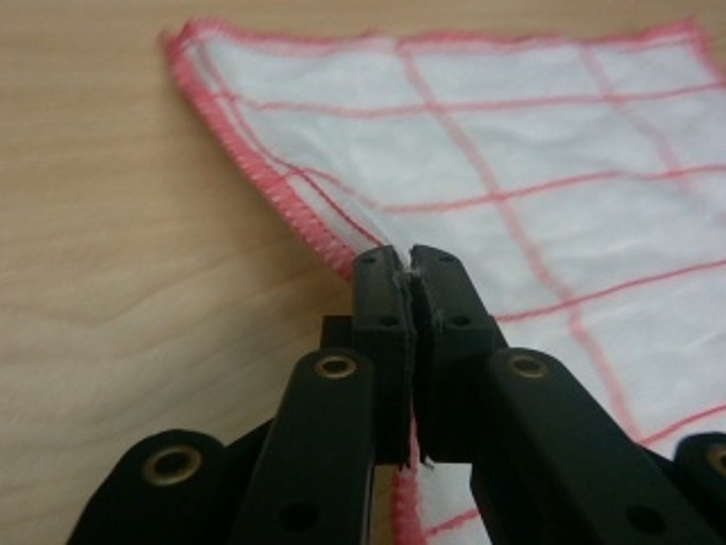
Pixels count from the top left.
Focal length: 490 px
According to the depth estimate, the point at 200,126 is 0.16m from the camera.
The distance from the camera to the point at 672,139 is 0.23m.
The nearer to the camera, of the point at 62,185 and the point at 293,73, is the point at 62,185.
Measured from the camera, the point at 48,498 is 0.10m away.
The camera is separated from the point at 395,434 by 0.08m.
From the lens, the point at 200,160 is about 0.16m away.
